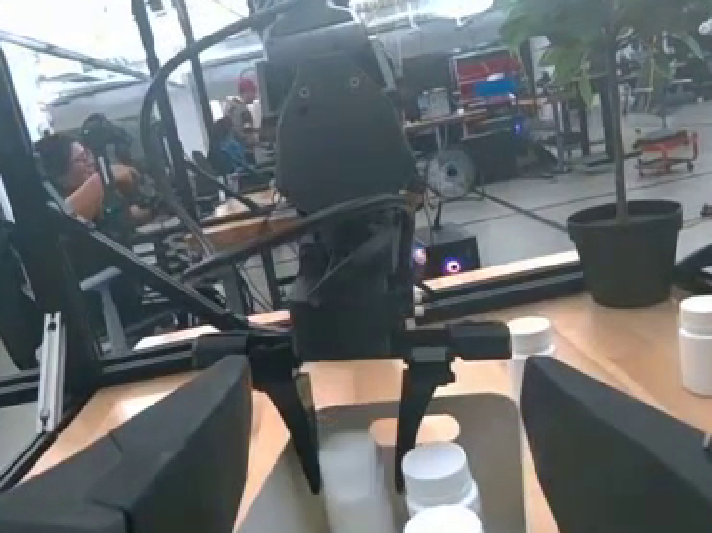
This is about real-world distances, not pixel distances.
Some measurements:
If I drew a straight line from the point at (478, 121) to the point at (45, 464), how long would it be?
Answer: 4.62 meters
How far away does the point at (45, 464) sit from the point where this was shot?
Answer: 0.59 meters
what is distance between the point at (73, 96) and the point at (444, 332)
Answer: 4.59 meters
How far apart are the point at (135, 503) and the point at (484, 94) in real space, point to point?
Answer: 5.04 meters
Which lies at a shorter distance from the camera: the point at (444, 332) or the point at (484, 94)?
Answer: The point at (444, 332)
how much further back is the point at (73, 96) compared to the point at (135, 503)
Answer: 4.24 meters
